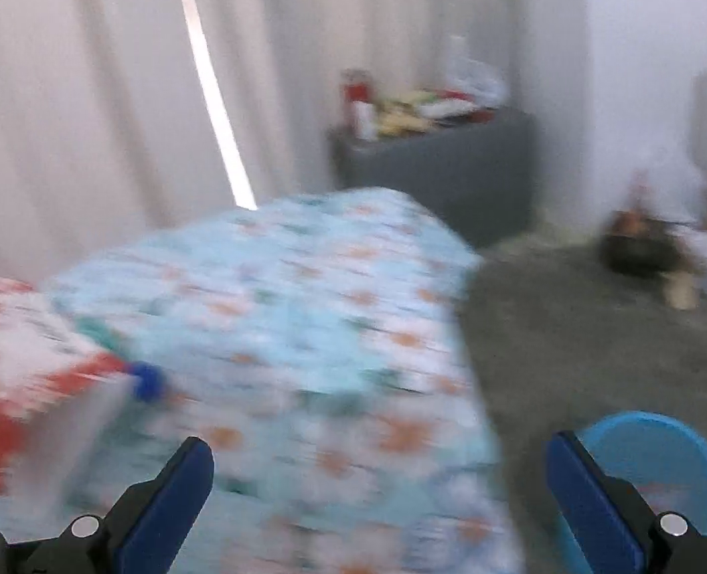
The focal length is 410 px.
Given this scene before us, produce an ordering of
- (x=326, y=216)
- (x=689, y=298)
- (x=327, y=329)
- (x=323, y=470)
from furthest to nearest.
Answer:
(x=689, y=298)
(x=326, y=216)
(x=327, y=329)
(x=323, y=470)

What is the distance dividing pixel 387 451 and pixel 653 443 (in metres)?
0.518

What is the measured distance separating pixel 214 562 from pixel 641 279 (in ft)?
4.168

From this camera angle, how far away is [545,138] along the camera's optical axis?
1.248 metres

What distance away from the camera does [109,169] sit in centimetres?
112.6

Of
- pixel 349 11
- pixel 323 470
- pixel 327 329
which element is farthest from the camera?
pixel 349 11

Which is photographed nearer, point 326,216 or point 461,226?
point 326,216

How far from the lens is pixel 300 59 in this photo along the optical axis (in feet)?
3.442

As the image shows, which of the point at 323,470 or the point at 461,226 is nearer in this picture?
the point at 323,470

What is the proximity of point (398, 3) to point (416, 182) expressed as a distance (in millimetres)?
651

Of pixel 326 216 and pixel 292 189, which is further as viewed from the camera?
pixel 292 189

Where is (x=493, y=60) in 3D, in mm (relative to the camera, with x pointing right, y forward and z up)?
(486, 1272, 833)

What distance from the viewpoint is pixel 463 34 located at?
3.958 feet

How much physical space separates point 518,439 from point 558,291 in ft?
1.653

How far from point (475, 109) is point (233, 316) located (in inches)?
41.09

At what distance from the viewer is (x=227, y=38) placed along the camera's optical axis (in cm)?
98.4

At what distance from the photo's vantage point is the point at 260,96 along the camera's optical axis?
1115mm

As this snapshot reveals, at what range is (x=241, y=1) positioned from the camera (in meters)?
0.932

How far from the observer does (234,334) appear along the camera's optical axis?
35.2 cm

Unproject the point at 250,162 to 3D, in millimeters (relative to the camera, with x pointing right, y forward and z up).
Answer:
(-322, 1217, 388)

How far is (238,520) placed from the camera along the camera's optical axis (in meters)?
0.212

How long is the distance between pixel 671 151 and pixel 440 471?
1494 millimetres

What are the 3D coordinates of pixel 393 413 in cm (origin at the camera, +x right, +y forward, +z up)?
(2.6, 26.4, -8.4)
